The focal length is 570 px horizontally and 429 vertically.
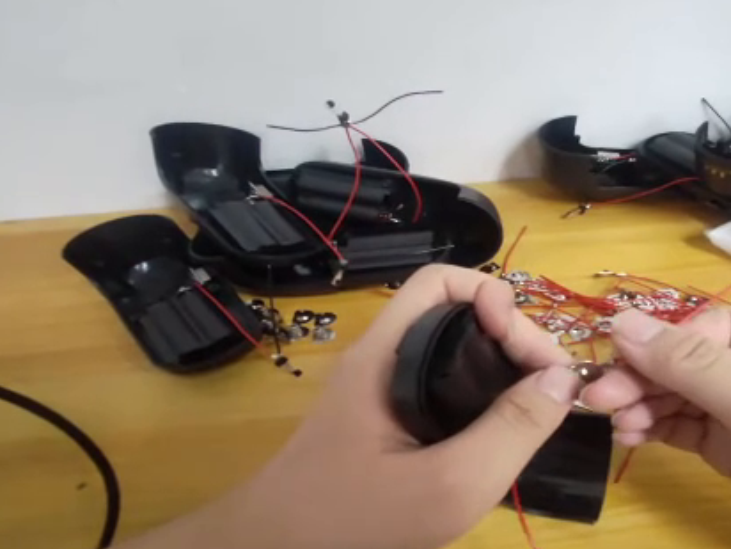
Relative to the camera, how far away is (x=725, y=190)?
30.3 centimetres

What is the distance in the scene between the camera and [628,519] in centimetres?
20.4

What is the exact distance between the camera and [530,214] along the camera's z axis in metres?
0.38

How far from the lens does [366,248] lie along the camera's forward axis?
0.34m

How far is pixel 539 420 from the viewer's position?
0.512ft

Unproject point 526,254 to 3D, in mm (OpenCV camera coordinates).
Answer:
(101, -18, 351)

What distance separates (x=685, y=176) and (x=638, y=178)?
31mm

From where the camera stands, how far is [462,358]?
0.16 m

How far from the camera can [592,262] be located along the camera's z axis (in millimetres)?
331

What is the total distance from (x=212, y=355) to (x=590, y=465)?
19.8 cm

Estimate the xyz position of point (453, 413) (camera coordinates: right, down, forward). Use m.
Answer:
(0.024, 0.052, 0.155)

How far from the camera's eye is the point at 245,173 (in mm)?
407

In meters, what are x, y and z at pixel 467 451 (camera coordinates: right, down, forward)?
(0.027, 0.063, 0.148)

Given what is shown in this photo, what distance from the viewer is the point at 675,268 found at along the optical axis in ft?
1.02

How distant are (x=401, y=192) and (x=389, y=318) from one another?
19.9 cm
